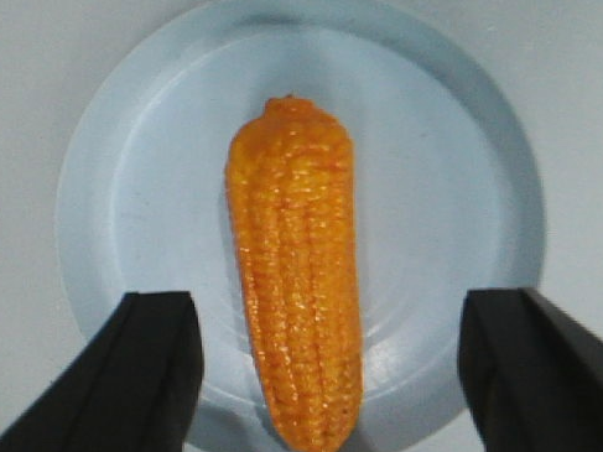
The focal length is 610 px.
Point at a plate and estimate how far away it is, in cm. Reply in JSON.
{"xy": [450, 222], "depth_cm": 23.9}
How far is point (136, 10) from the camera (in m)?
0.237
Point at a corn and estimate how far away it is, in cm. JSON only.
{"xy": [290, 157], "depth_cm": 19.6}
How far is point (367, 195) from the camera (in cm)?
24.0
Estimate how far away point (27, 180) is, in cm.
25.2
